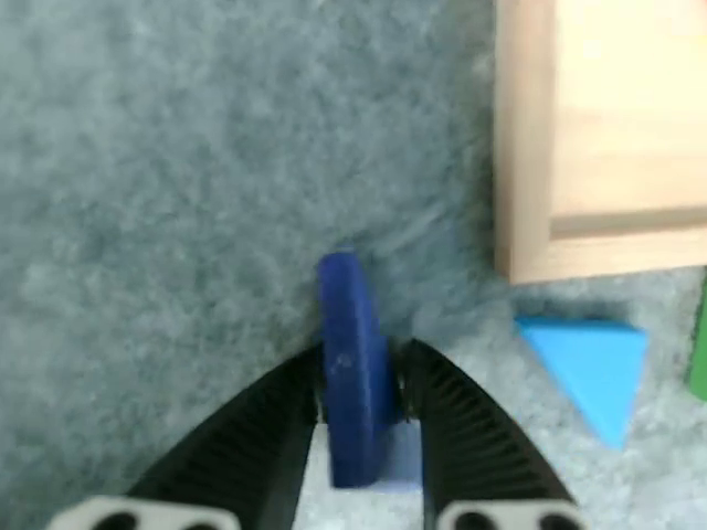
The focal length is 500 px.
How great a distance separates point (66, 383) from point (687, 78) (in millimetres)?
159

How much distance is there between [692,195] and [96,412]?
15.2 centimetres

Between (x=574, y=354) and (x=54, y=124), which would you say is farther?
(x=574, y=354)

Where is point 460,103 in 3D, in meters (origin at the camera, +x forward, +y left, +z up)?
(0.112, -0.021, 0.036)

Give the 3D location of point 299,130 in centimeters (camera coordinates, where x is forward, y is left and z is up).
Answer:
(10.5, 1.4, 2.8)

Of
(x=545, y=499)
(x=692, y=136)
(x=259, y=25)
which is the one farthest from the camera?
(x=692, y=136)

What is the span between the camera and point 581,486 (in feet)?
0.481

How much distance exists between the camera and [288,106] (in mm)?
104

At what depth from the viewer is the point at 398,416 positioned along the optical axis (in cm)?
11.3

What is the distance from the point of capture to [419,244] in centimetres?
11.7

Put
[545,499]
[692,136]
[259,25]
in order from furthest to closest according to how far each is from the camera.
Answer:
[692,136], [259,25], [545,499]

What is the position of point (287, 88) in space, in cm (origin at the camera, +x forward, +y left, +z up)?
(10.3, 1.6, 3.6)

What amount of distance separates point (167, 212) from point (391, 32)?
0.197 ft

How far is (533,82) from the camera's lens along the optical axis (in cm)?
10.6

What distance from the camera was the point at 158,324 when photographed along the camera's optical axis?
0.109 meters

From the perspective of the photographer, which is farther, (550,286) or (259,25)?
(550,286)

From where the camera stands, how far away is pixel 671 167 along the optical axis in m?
0.124

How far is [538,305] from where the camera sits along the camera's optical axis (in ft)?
0.423

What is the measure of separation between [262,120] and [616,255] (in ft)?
0.287

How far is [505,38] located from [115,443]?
124 millimetres

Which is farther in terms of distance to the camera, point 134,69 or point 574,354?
point 574,354

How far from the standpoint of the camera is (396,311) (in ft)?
0.394

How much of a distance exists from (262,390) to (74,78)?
0.229 feet
